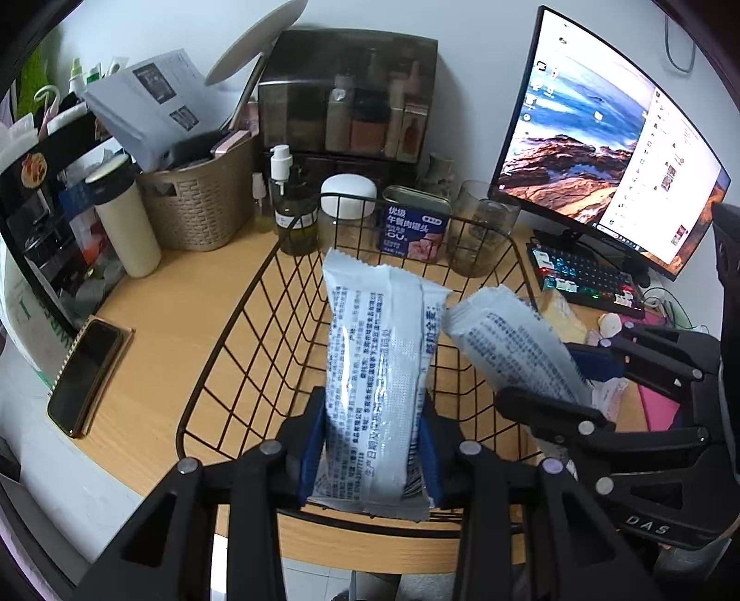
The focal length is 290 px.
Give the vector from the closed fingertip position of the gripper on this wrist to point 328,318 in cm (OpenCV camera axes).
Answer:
(-4.2, -3.0, 18.5)

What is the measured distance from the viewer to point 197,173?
10.52 inches

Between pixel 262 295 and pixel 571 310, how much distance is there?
1.327 feet

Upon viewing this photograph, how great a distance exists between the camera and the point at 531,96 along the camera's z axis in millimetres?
235

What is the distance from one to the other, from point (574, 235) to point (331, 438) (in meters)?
0.647

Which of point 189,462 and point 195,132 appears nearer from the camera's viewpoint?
point 189,462

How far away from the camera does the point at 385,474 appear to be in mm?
98

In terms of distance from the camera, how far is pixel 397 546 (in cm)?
17.4

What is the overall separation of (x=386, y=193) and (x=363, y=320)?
302 mm

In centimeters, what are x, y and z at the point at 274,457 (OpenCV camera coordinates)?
(-2.7, 4.2, 7.3)

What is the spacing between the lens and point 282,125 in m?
0.326

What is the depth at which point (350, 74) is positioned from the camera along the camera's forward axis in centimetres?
28.2

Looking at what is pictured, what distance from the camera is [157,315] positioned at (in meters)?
0.289

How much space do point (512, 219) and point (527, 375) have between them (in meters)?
0.270

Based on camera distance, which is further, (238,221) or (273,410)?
(238,221)

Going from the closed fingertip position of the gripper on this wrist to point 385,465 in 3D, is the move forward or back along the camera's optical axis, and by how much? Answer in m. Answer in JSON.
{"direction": "back", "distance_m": 0.033}

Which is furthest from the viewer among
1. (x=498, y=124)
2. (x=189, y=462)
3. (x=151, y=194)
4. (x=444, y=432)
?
(x=498, y=124)

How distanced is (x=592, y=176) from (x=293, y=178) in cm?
43.3

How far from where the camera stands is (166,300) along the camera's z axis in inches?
12.02

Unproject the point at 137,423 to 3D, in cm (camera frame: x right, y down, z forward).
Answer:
(-23.3, 11.1, 20.3)

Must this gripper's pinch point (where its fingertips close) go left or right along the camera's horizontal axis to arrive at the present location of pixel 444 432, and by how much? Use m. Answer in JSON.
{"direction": "right", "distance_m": 0.027}

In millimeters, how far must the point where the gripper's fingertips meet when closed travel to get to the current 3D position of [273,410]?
145

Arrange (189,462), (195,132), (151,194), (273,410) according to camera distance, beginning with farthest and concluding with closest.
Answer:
(195,132), (151,194), (273,410), (189,462)

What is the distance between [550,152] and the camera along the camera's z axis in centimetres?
28.6

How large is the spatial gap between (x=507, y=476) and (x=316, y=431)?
0.212 feet

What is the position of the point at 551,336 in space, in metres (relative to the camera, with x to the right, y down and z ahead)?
(0.091, 0.011, 0.118)
